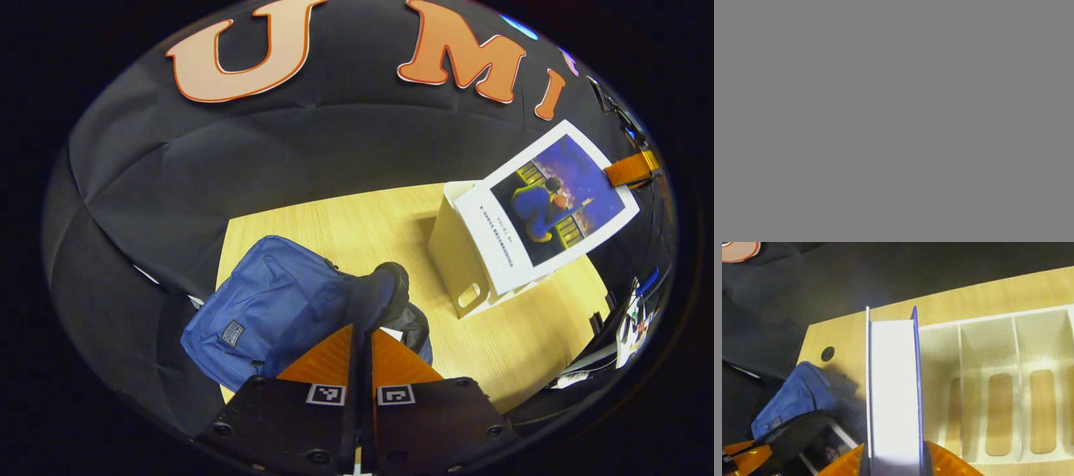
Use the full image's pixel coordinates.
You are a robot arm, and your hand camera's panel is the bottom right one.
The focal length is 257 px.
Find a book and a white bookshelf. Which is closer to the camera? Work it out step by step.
Book: at (895, 404), depth ≈ 15.0 cm
White bookshelf: at (1037, 380), depth ≈ 41.3 cm
Compare the depths: 15.0 < 41.3
Closer to the camera: book
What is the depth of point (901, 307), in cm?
71.1
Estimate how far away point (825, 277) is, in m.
0.590
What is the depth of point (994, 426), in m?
0.423
